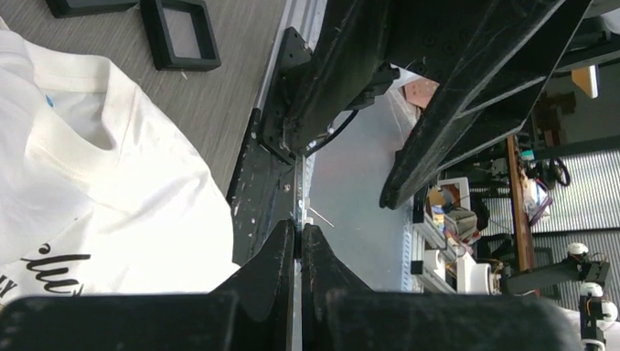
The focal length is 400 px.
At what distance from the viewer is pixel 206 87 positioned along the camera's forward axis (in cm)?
41.9

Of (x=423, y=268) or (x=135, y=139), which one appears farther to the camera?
(x=423, y=268)

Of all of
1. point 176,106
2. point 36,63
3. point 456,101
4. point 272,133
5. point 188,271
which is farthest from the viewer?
point 272,133

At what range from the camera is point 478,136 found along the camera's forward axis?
0.529 ft

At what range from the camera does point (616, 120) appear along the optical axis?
3681 millimetres

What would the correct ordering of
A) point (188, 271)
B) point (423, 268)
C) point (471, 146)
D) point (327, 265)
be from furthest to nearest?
point (423, 268)
point (188, 271)
point (471, 146)
point (327, 265)

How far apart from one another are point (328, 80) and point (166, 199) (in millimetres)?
244

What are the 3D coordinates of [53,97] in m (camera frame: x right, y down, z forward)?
(-0.188, -0.057, 0.283)

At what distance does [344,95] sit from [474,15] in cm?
6.0

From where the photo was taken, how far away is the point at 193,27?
0.41 m

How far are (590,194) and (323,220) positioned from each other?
390.0cm

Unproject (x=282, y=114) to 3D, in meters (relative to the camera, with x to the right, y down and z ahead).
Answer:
(-0.036, -0.079, 0.512)

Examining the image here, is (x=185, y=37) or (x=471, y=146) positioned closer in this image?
(x=471, y=146)

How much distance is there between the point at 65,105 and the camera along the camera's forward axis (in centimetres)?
29.0

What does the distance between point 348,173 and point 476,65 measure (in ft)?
1.75

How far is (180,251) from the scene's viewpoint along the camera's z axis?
345 millimetres

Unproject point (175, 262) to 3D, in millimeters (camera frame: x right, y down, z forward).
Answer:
(-118, 76, 340)

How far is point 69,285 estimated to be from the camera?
0.804ft

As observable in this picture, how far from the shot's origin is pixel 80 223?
251 millimetres

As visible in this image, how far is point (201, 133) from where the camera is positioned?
0.40 meters

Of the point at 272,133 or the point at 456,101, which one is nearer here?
the point at 456,101

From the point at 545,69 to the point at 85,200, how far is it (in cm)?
25.5

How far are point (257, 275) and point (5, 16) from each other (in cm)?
30.0
